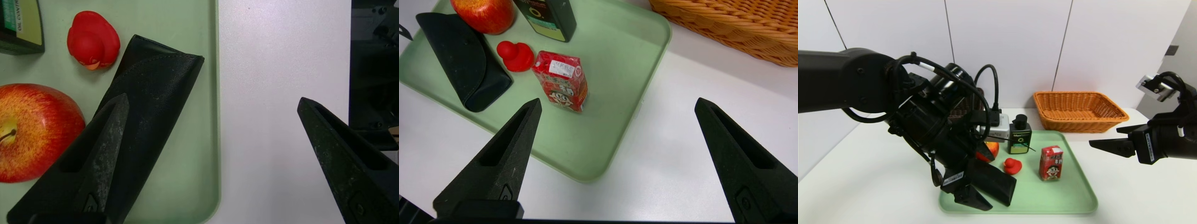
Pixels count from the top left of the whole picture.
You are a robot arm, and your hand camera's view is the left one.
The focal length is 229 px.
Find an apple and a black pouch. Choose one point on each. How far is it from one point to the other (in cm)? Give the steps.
Apple: pixel (20, 131), depth ≈ 16.3 cm
Black pouch: pixel (156, 98), depth ≈ 19.1 cm
Gap in the image plane ≈ 9.6 cm
Depth gap = 19.1 - 16.3 = 2.8 cm
Distance = sqrt(gap in the image plane^2 + depth gap^2) = sqrt(9.6^2 + 2.8^2) = 10.0 cm
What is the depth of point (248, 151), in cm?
23.9
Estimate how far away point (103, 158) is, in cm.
8.7
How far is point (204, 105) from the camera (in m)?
0.232
